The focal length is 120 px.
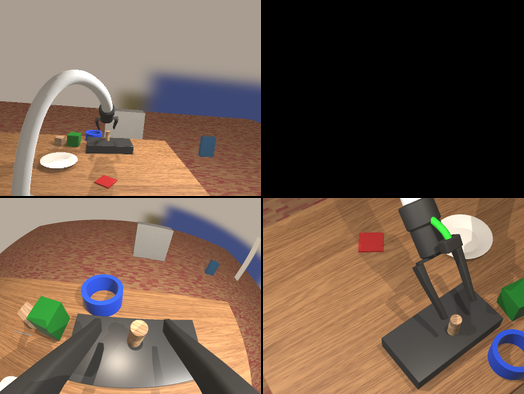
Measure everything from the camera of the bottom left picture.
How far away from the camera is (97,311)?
9.50 inches

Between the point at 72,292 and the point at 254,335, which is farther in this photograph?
the point at 254,335

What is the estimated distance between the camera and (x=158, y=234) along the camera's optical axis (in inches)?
59.15

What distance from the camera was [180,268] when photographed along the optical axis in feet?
5.826

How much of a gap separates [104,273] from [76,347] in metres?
1.452

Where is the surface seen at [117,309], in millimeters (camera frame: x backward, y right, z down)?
(-269, -30, 31)

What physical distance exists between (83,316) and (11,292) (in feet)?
1.174

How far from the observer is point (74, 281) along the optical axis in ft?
4.294

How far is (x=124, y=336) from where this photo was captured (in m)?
0.193

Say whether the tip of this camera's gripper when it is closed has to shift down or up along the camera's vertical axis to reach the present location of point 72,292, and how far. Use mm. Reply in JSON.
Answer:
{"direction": "up", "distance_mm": 45}

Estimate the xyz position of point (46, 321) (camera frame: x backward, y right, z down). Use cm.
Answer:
(-16.8, -15.4, 4.6)

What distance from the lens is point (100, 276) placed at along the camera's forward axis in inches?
11.08

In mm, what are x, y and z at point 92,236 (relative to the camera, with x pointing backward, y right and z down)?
(-2345, -894, -1400)

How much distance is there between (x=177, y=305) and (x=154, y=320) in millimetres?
125

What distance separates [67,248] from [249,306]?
3.819 m

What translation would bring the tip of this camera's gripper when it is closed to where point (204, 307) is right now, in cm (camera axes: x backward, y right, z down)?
(-18.7, 23.7, 0.1)

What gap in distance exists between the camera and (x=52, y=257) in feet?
5.408

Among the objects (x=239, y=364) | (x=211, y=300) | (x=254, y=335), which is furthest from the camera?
(x=254, y=335)

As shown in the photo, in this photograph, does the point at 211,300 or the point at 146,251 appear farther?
the point at 146,251

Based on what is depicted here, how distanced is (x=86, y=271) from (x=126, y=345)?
1.454 meters

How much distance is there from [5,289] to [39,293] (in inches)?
8.76

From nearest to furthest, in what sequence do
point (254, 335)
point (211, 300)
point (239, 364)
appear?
1. point (239, 364)
2. point (211, 300)
3. point (254, 335)

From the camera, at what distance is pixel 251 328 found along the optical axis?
1.071m

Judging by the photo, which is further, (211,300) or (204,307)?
(211,300)

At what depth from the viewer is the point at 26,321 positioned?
0.598 ft

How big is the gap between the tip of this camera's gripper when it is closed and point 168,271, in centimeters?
168.4
